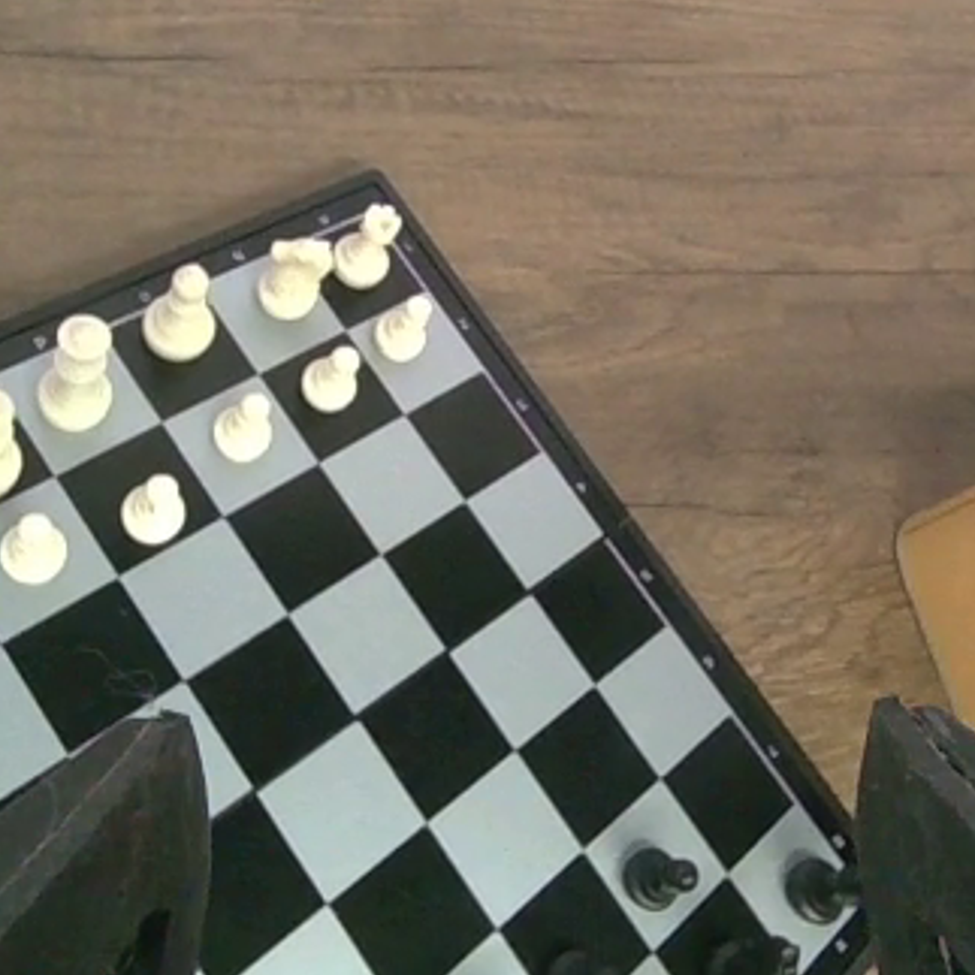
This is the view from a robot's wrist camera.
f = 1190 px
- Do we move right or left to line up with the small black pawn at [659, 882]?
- Right.
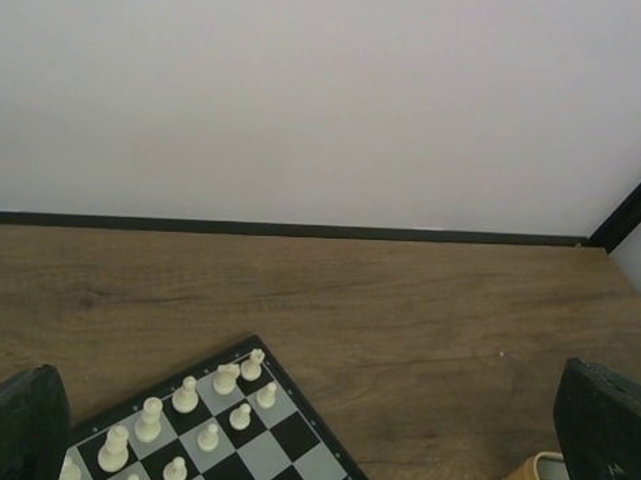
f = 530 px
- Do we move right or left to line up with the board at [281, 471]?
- Left.
